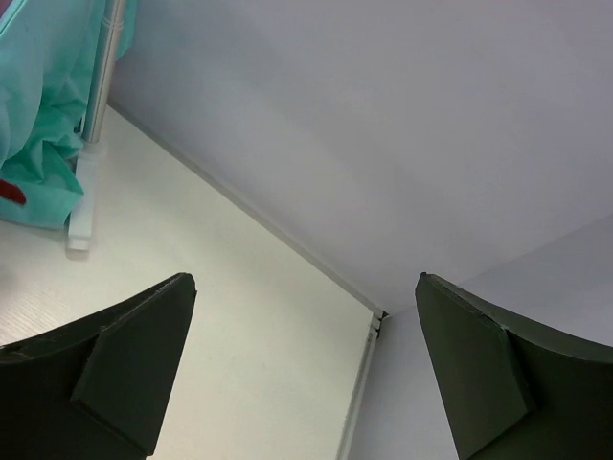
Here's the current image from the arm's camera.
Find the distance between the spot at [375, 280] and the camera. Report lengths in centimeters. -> Looks like 79.3 centimeters.
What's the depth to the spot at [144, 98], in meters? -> Roughly 0.699 meters.
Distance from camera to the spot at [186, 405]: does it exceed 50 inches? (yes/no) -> No.
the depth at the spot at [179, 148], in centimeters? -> Approximately 74.1 centimeters.
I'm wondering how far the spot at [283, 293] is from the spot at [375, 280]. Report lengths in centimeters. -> Just about 20.9 centimeters.
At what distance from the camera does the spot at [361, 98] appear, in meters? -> Roughly 0.565 meters from the viewpoint.
